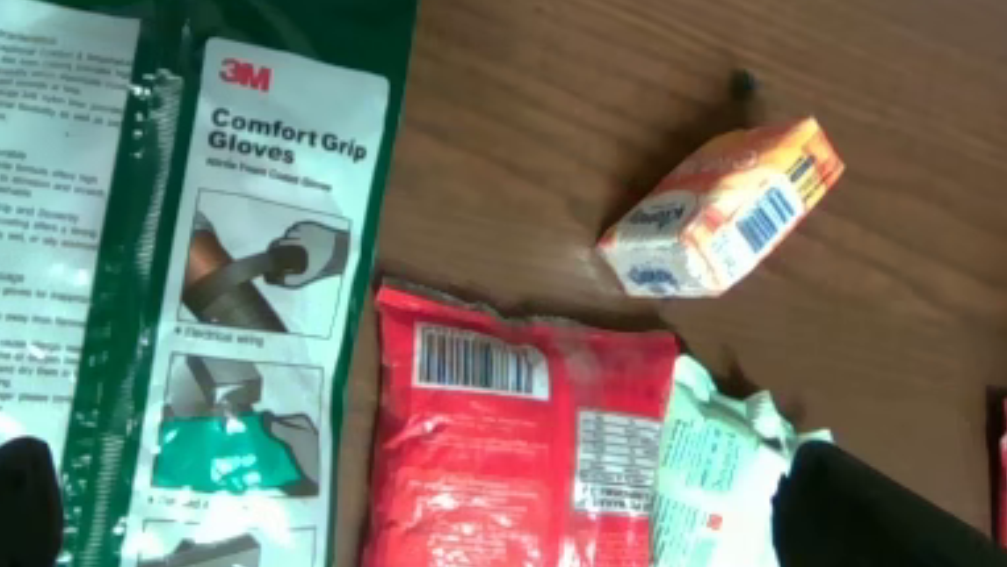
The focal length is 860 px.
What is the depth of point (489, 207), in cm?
30.5
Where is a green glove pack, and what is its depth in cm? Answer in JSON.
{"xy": [170, 51], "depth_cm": 25.5}
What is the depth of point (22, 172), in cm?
23.9
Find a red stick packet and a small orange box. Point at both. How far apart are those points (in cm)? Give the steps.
Red stick packet: pixel (520, 420), depth ≈ 26.6 cm
Small orange box: pixel (736, 196), depth ≈ 28.0 cm
Gap across the image ≈ 10.1 cm
Depth gap = 28.0 − 26.6 = 1.4 cm
Total distance = √(gap across the image² + depth gap²) = √(10.1² + 1.4²) = 10.2 cm
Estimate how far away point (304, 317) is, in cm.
26.2
